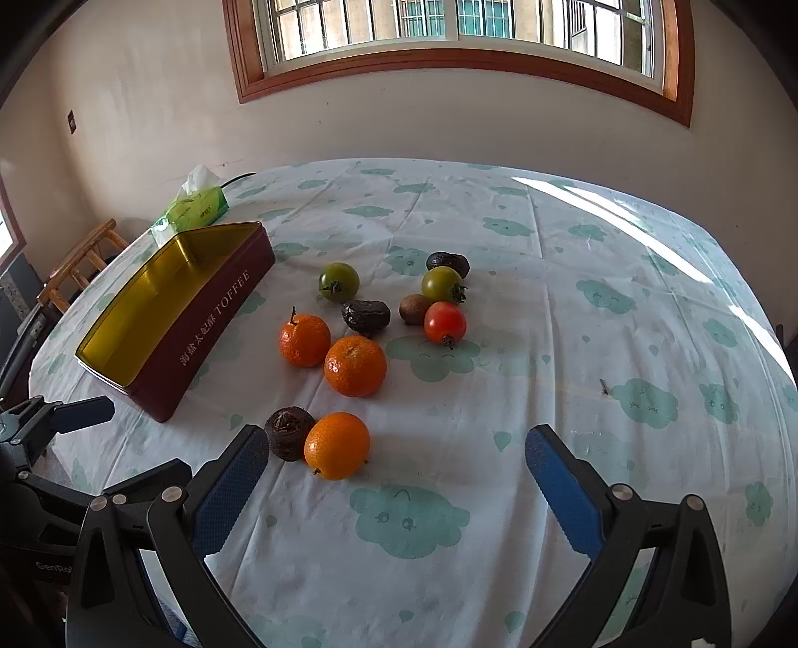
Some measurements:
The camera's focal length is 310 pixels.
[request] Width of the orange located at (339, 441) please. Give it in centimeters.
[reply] ~3.5 centimeters
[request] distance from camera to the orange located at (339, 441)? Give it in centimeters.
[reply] ~15.7 centimeters
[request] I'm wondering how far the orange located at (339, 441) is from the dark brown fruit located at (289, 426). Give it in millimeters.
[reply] ~40 millimeters
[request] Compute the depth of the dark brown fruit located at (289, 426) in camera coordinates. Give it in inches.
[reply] ~6.9 inches
